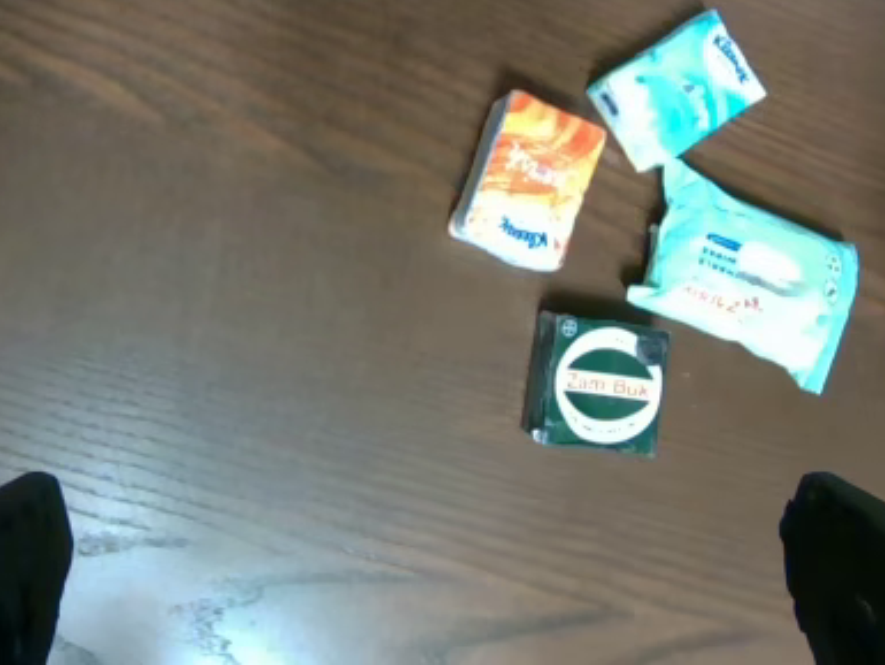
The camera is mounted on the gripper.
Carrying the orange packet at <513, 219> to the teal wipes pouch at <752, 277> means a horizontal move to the right in the frame.
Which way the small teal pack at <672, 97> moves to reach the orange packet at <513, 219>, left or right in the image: left.
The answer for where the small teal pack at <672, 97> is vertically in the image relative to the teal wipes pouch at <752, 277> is up.
